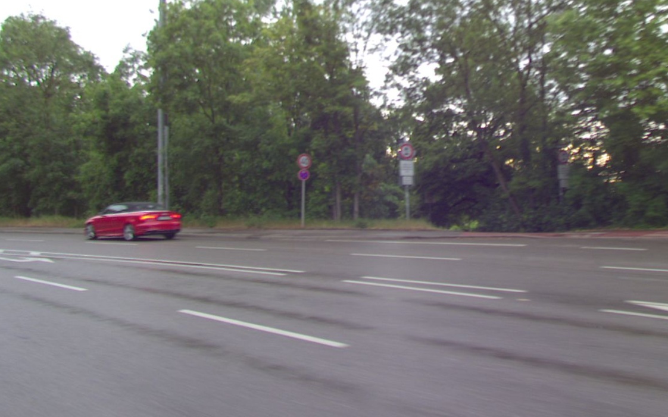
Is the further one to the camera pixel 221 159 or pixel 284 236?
pixel 221 159

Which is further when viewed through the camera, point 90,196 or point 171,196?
point 90,196

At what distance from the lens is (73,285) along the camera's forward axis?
416 inches

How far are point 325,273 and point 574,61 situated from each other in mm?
12433

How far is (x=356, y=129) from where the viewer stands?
88.3ft

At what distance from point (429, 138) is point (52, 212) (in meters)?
28.8

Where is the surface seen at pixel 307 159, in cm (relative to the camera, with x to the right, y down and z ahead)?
(-102, -197, 2437)

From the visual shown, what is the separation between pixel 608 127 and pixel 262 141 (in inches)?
574

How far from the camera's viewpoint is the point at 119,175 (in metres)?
34.1

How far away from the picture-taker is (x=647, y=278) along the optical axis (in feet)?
28.9

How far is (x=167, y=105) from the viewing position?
1050 inches

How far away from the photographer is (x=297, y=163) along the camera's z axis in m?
28.4

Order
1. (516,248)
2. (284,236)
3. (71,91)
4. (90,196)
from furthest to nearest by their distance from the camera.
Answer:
(71,91), (90,196), (284,236), (516,248)

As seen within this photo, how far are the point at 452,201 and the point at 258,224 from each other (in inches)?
498

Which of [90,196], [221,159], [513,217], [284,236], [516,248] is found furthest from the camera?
[90,196]

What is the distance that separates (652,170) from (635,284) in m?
13.0

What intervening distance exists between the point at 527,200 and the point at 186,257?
14.9 meters

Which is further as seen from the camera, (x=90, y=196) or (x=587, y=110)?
(x=90, y=196)

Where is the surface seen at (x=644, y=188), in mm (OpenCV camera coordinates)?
(10654, -645, 19299)

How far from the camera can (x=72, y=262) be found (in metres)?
14.8

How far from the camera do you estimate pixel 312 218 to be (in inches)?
1001

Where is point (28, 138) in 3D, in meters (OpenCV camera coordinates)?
(-22.26, -5.10, 46.63)

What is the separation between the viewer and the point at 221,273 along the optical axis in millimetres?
11499
